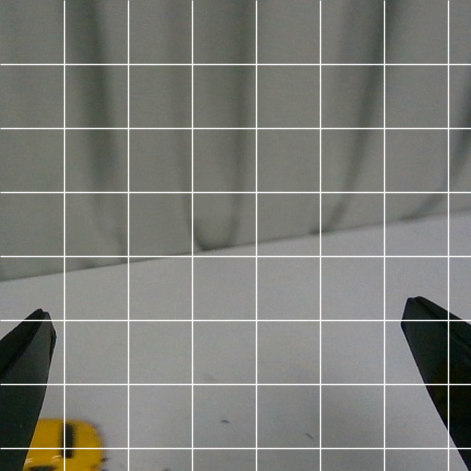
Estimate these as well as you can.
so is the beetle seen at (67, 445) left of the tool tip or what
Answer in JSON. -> {"value": true}
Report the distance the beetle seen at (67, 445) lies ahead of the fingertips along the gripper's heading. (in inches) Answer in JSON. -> {"value_in": 4.7}
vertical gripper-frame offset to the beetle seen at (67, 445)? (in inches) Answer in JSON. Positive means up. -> {"up_in": -9.7}
